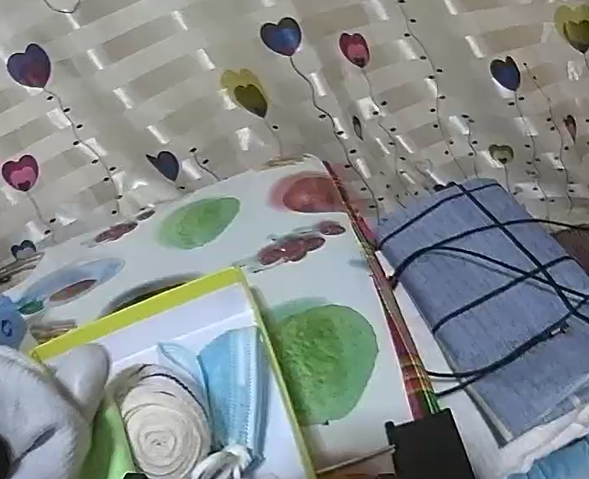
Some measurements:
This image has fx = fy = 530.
Is the distance from the camera to the spot at pixel (316, 221) greater than the distance to the spot at pixel (530, 115)?
Answer: no
Estimate depth: the spot at pixel (489, 414). Report lengths in inches. No need to be exact.
Answer: 18 inches
Tell me how far it is between the spot at pixel (341, 37) and the spot at pixel (316, 221). Report lengths in inches. No need to be exact.
Answer: 13 inches
